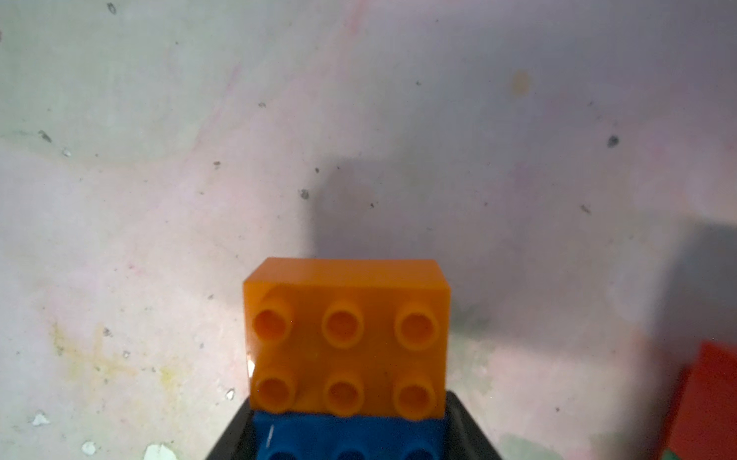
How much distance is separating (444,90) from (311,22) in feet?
0.141

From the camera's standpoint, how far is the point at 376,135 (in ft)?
0.333

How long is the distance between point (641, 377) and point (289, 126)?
137mm

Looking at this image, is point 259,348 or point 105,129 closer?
point 259,348

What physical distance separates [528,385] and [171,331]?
0.126m

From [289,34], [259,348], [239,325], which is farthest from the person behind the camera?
[239,325]

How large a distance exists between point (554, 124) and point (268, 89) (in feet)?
0.279

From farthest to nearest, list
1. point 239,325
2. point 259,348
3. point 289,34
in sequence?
point 239,325 → point 289,34 → point 259,348

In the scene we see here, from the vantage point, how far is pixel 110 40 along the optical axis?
0.312 ft

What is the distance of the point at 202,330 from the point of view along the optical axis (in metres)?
0.117

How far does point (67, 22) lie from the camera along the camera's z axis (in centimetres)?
9.4

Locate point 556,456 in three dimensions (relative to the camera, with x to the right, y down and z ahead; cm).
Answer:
(6.6, 7.4, 12.7)

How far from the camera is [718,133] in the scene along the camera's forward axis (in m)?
0.101

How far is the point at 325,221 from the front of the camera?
0.354ft

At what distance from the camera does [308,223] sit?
0.108m

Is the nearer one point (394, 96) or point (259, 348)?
point (259, 348)

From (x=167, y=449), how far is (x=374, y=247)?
0.374 feet

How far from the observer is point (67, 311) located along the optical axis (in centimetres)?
11.6

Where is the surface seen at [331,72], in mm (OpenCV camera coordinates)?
(-11, -44, 97)

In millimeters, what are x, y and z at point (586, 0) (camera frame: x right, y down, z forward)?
(58, -58, 93)

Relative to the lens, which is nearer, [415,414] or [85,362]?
[415,414]

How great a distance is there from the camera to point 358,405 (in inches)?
2.73

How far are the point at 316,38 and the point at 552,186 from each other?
81 millimetres
